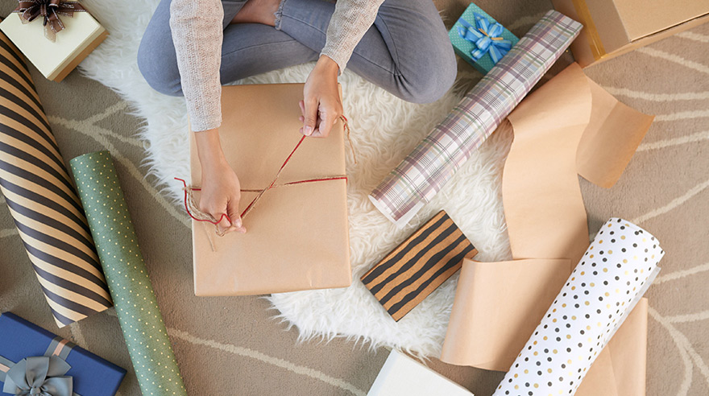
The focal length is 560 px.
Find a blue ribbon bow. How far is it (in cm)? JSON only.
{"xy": [484, 38], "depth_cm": 127.9}
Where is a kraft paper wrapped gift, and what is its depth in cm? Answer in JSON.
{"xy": [280, 212], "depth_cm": 104.1}
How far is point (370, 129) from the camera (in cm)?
129.2
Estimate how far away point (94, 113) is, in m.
1.291
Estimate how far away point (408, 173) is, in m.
1.212
